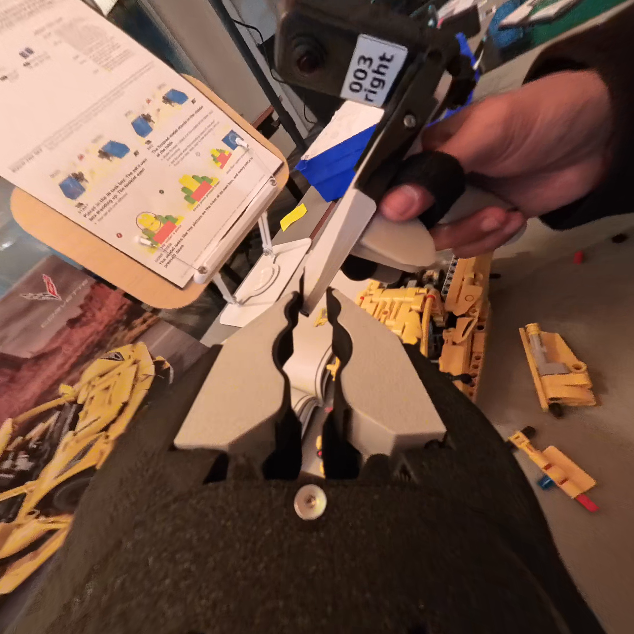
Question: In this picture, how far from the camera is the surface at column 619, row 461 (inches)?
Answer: 5.8 in

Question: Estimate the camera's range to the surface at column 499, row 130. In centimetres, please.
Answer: 12.7 cm

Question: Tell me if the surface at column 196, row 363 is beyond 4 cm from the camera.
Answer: yes

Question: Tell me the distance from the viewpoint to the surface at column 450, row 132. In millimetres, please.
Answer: 140 mm

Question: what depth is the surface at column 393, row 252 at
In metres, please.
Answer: 0.138 m

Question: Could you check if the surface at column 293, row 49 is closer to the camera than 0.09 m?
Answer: no

